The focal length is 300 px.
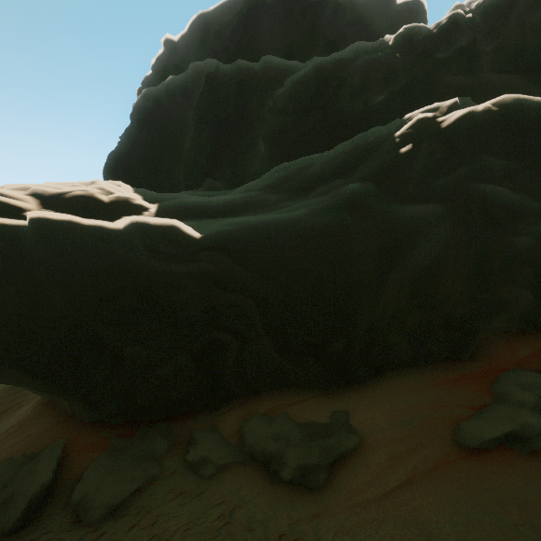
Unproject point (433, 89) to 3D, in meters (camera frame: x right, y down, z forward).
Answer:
(9.15, -10.20, 16.52)

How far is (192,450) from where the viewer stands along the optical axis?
32.4 ft

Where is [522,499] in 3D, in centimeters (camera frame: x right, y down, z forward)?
(544, 494, 643)

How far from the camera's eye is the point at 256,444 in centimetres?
895

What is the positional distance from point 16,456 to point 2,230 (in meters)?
7.86

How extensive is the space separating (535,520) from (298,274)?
7.31m

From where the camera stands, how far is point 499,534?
19.4ft

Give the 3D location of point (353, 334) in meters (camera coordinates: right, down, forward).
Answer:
(2.47, 1.90, 8.91)

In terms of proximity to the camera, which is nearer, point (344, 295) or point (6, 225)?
point (344, 295)

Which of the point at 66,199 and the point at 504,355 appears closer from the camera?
the point at 504,355

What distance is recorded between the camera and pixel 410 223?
9153 millimetres

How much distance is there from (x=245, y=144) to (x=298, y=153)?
641 cm

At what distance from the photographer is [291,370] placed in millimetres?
10569

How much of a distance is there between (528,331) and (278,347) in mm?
9103

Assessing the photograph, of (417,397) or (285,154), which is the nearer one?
(417,397)

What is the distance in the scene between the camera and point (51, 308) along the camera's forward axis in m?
9.43

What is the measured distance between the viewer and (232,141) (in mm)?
25403

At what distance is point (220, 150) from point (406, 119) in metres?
16.6

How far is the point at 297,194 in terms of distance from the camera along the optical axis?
494 inches

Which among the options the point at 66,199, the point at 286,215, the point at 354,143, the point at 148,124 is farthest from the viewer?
the point at 148,124

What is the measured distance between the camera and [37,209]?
11.1m

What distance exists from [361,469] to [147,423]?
24.8 ft

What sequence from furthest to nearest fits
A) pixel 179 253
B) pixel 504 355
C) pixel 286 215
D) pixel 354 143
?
pixel 354 143 → pixel 504 355 → pixel 286 215 → pixel 179 253
